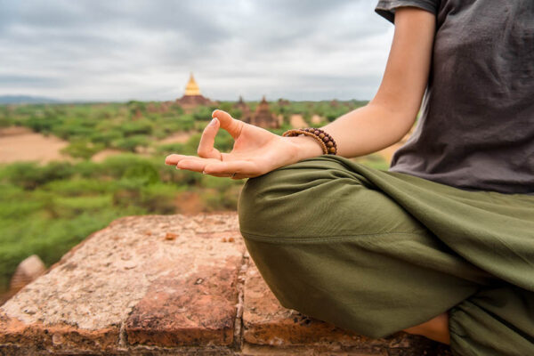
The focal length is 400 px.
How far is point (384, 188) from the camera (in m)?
0.429
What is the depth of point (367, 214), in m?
0.407
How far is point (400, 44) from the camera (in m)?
0.533
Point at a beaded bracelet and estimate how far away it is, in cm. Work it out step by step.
Position in the image: (318, 137)
Opposite edges: (287, 130), (336, 147)
Span in pixels = √((336 − 287)² + (147 − 130)²) = 52 px
Physical span ≈ 6.3 cm
Depth = focal length × physical span / span in pixels = 400 × 6.3 / 52 = 48.5 cm
